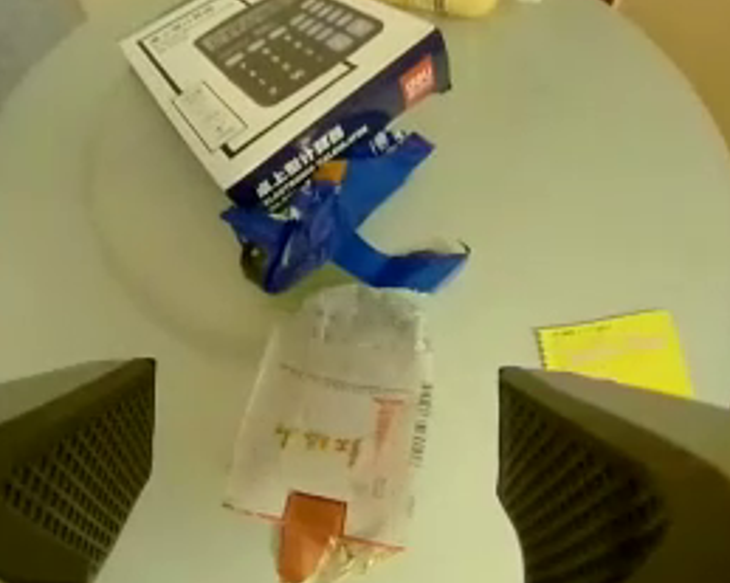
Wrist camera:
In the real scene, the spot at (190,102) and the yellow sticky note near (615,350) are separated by 0.223 m, point to point.
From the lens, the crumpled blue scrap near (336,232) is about 0.174 m away.
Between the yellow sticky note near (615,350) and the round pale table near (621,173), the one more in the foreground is the yellow sticky note.
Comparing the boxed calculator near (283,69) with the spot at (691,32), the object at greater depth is the spot at (691,32).
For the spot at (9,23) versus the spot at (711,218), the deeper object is the spot at (9,23).
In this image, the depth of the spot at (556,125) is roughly 0.221 m.
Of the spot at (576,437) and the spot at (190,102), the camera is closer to the spot at (576,437).
